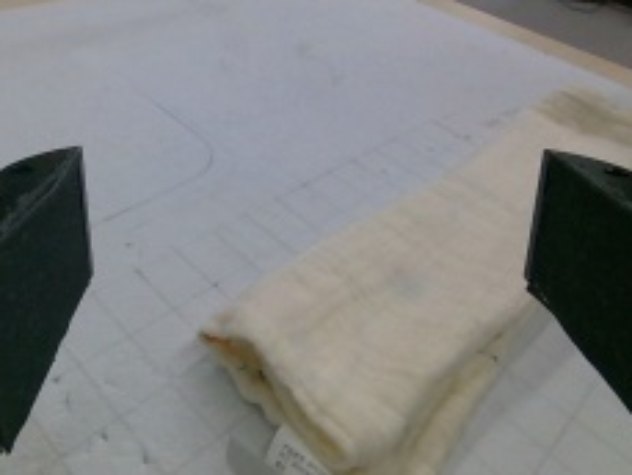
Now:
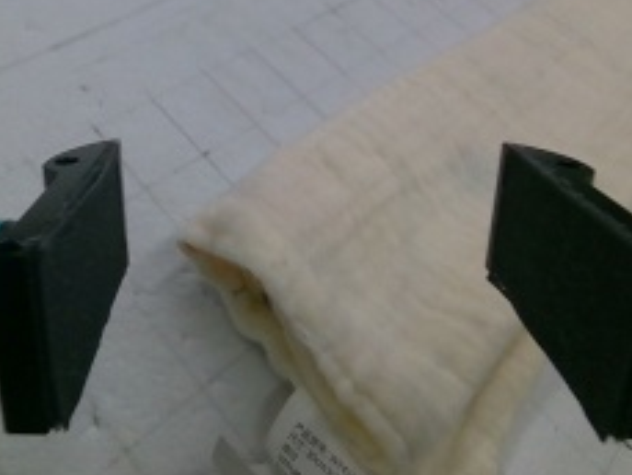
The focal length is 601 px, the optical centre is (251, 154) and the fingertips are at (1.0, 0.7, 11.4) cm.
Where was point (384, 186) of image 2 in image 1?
[340, 293]
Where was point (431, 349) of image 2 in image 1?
[375, 394]
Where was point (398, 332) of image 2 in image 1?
[352, 386]
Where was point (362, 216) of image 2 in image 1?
[325, 313]
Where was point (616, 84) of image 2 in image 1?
[510, 220]
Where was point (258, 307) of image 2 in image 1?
[256, 380]
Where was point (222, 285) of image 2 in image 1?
[229, 364]
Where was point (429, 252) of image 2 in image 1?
[374, 337]
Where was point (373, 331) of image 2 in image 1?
[334, 383]
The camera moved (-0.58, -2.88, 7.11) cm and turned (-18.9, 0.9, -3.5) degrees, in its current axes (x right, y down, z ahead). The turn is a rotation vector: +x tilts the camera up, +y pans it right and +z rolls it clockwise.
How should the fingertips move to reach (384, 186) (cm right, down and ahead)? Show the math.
In image 1: (340, 293)
Lens distortion: small
With the camera's turn undone = (340, 293) rotated by (18.9, -0.9, 3.5) degrees = (326, 97)
Parallax in y = 97 - 186 = -89 px
Pixels from centre = 97 - 154 = -57 px
Depth = (focal length * move down - pixels from centre * move ahead) / parallax = (601 * (-2.88) - (-57) * 7.11) / (-89) = (-1730.88 - (-405.27)) / (-89) = -1325.61 / (-89) = 14.9 cm
Right of the camera = (x - centre x) * depth / focal length = (384 - 251) * 14.9 / 601 = 3.3 cm
Down from the camera = (y - centre y) * depth / focal length = (186 - 154) * 14.9 / 601 = 0.8 cm
Offset = (right, down, depth) - fingertips = (3.3, 0.8, 14.9) - (1.0, 0.7, 11.4) = (2.3, 0.1, 3.5) cm
Would closing now pinch that exact spot? no
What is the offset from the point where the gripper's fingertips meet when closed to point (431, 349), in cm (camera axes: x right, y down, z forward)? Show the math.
In image 1: (375, 394)
Lens distortion: small
With the camera's turn undone = (375, 394) rotated by (18.9, -0.9, 3.5) degrees = (349, 190)
Parallax in y = 190 - 349 = -159 px
Pixels from centre = 190 - 154 = 36 px
Depth = (focal length * move down - pixels from centre * move ahead) / parallax = (601 * (-2.88) - 36 * 7.11) / (-159) = (-1730.88 - 255.96) / (-159) = -1986.84 / (-159) = 12.5 cm
Right of the camera = (x - centre x) * depth / focal length = (431 - 251) * 12.5 / 601 = 3.7 cm
Down from the camera = (y - centre y) * depth / focal length = (349 - 154) * 12.5 / 601 = 4.1 cm
Offset = (right, down, depth) - fingertips = (3.7, 4.1, 12.5) - (1.0, 0.7, 11.4) = (2.7, 3.4, 1.1) cm
Would closing now pinch that exact spot? no
